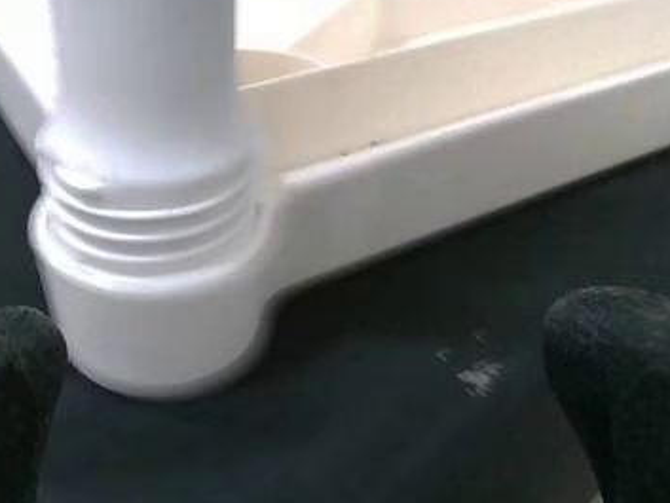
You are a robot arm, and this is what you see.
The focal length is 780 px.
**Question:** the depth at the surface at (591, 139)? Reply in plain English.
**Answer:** Approximately 26.2 centimetres.

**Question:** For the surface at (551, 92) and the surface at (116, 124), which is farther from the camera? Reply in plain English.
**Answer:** The more distant is the surface at (551, 92).

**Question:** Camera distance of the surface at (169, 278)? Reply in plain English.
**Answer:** The surface at (169, 278) sits about 16.6 centimetres away.

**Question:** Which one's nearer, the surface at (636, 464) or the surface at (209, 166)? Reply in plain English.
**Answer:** That would be the surface at (636, 464).

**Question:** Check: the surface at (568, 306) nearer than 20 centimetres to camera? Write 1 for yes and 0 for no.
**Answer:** 1

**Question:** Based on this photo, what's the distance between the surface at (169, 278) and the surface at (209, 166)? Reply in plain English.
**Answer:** Around 2.7 centimetres.

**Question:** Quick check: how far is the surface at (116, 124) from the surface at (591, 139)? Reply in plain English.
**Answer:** ~17.0 centimetres

